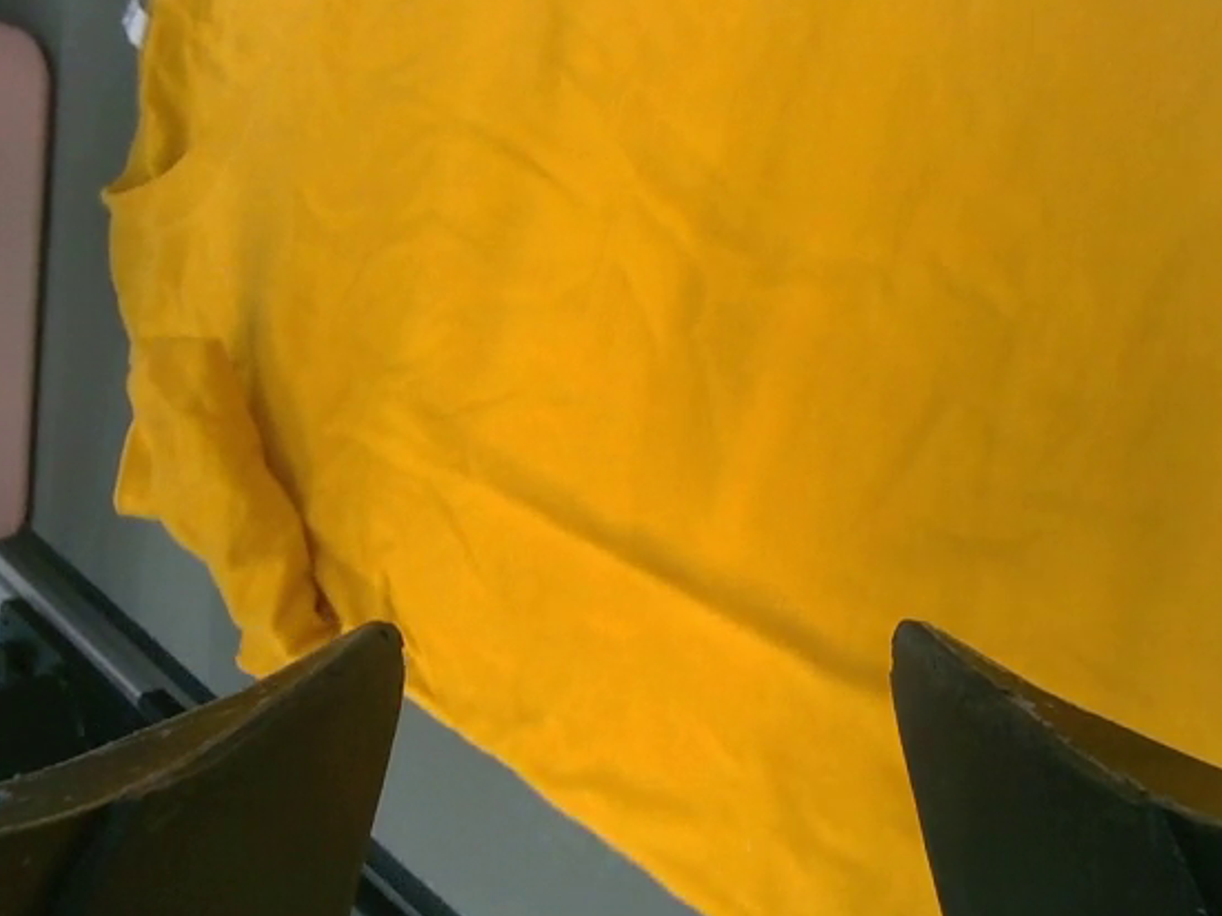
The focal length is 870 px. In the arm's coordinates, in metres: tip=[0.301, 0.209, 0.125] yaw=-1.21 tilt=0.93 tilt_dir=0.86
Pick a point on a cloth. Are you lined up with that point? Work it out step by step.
Cloth: pixel (639, 342)
Spot straight below the gripper: (862, 566)
Gap right in the picture ≈ -0.074 m
Gap up in the picture ≈ 0.065 m
Picture right, in the arm's axes = (cos(yaw), sin(yaw)) = (cos(-1.21), sin(-1.21)) = (0.353, -0.936)
Picture up, in the arm's axes = (-sin(yaw), cos(yaw)) = (0.936, 0.353)
Move = gap right × picture right + gap up × picture up = -0.074 × (0.353, -0.936) + 0.065 × (0.936, 0.353) = (0.035, 0.092) m
Goal = tip + move = (0.301, 0.209) + (0.035, 0.092) = (0.336, 0.301) m
Length of the move = √(0.035² + 0.092²) = 0.098 m
Lined up (within 0.02 m)? 0.098 ≥ 0.02, so no
